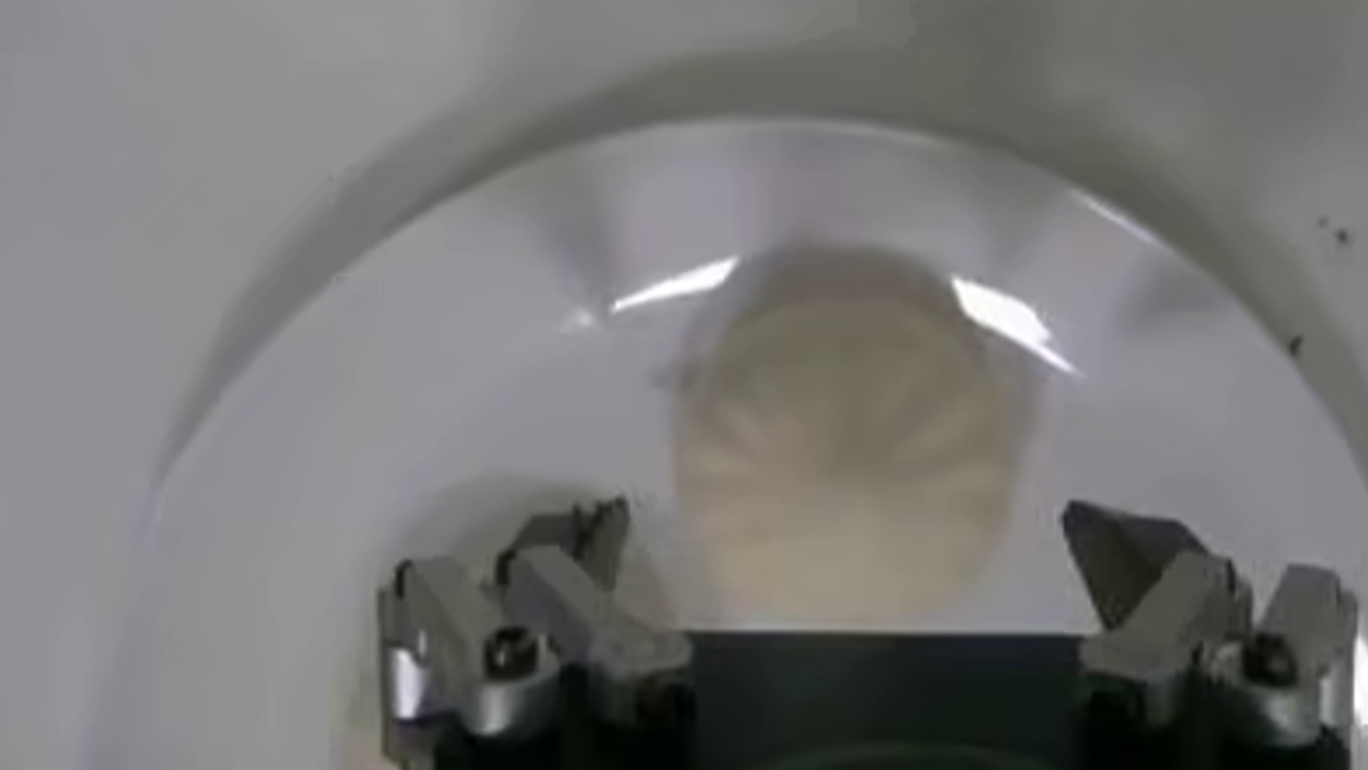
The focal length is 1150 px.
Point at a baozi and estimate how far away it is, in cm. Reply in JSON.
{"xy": [844, 449], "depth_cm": 28.2}
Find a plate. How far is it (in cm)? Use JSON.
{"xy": [369, 481], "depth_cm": 27.0}
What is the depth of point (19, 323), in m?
0.278
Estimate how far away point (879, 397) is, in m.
0.281
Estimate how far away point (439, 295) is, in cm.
26.3
